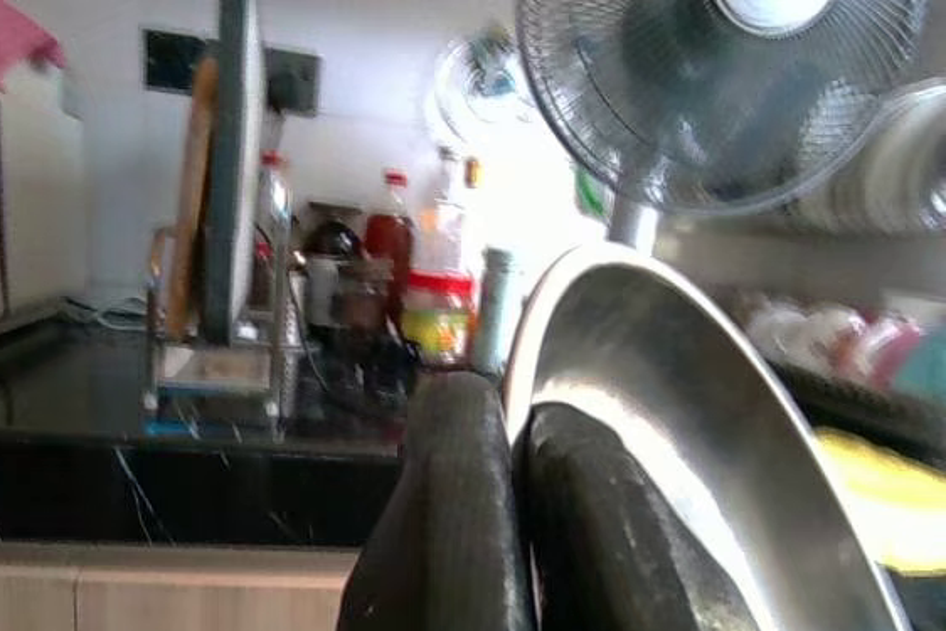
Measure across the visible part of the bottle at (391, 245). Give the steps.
Physical size ≈ 6.5 cm
Opposite edges: (366, 245), (411, 245)
Size in the image = 411 - 366 = 45 px
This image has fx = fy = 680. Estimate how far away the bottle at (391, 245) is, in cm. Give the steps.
Distance = focal length × physical size / size in the image = 680 × 6.5 / 45 = 98.2 cm
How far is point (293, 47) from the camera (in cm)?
93.7
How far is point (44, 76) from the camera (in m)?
0.793
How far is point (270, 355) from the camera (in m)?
0.675
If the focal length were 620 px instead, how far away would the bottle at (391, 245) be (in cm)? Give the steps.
Distance = focal length × physical size / size in the image = 620 × 6.5 / 45 = 89.6 cm
